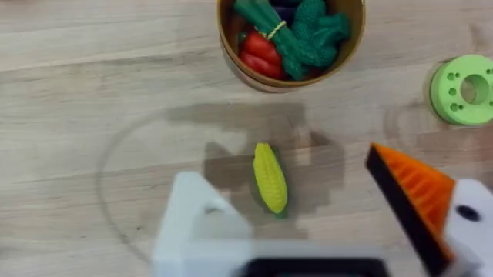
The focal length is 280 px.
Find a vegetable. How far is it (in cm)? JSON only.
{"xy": [269, 176], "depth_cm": 32.6}
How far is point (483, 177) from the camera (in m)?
0.370
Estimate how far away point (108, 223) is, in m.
0.349
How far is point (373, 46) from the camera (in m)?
0.363
